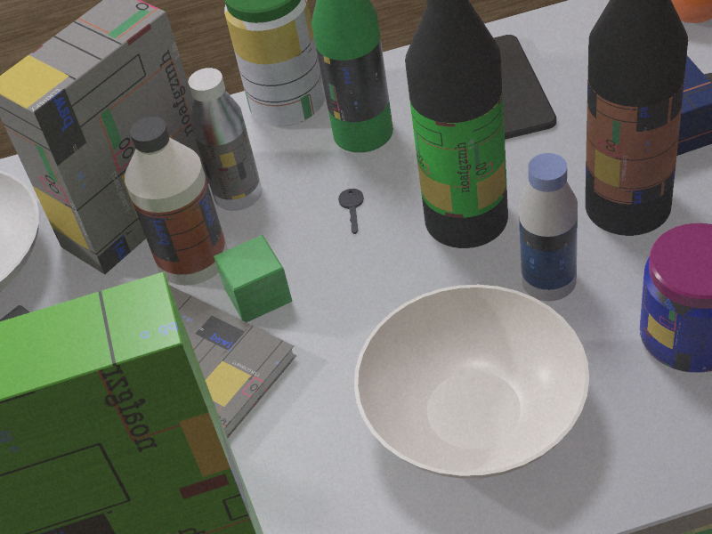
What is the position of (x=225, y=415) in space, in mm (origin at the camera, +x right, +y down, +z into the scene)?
(-105, 119, 959)

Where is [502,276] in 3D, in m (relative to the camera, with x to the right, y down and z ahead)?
(0.127, 0.008, 1.035)

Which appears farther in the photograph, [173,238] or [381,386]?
[173,238]

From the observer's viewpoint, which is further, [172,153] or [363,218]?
[363,218]

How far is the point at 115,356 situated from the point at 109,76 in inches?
16.99

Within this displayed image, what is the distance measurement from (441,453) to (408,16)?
0.715 meters

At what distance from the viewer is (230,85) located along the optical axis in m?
1.475

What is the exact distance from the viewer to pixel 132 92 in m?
1.025

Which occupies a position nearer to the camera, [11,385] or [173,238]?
[11,385]

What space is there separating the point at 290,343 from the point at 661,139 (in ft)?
1.152

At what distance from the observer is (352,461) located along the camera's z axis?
93.1 cm

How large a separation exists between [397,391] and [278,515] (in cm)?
13.6

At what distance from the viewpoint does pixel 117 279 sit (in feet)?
3.583

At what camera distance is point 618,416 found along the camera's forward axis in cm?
92.7

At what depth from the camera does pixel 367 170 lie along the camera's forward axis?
114.4cm

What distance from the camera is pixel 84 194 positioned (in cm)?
103.2

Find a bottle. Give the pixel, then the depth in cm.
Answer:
[223, 142], 106.6 cm

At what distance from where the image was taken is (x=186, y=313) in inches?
40.74
